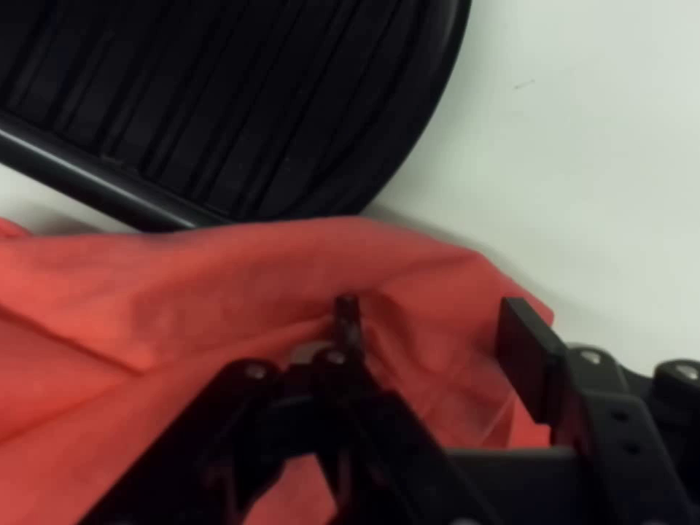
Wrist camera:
### For this image, is the shirt at [40, 350] less than 21 cm away from the camera?
[A] No [B] Yes
B

### Work out whether the point at [377, 388] or the point at [585, 89] is the more distant one.
[A] the point at [377, 388] [B] the point at [585, 89]
B

### Report the depth value at the point at [329, 59].
[A] 11 cm [B] 6 cm [C] 19 cm [D] 4 cm
C

### Estimate the distance from the camera to the point at [62, 378].
[A] 13 cm [B] 7 cm
A

### Camera-to-point at [214, 312] range?
[A] 10 cm [B] 14 cm [C] 20 cm
B

### need distance the shirt at [40, 350] to the point at [434, 462]
[A] 7 cm [B] 14 cm [C] 10 cm
C

### Say the depth of the point at [434, 462].
[A] 8 cm [B] 17 cm
A

